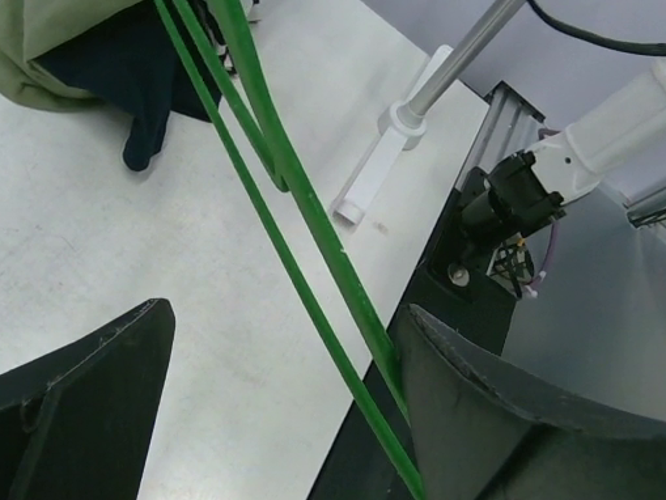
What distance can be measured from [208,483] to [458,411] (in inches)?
14.21

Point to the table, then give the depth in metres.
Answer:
(15, 262), 0.395 metres

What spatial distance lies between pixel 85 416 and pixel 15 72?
465mm

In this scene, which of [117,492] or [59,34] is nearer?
[117,492]

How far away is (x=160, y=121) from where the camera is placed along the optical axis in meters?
0.47

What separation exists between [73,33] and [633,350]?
2.460 ft

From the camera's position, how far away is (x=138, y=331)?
11.8 cm

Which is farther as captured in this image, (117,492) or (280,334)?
(280,334)

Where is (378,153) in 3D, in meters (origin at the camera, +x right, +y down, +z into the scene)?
(0.053, -0.113, 0.614)

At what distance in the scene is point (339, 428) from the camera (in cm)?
47.0

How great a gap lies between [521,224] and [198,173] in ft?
1.10

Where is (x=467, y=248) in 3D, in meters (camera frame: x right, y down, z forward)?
(0.160, -0.002, 0.626)

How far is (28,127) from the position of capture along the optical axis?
447mm

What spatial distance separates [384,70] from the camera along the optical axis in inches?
28.25

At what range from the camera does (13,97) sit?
0.45 m

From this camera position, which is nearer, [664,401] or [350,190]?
[350,190]

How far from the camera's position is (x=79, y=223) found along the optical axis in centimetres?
43.3

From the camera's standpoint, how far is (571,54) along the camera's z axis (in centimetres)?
76.4
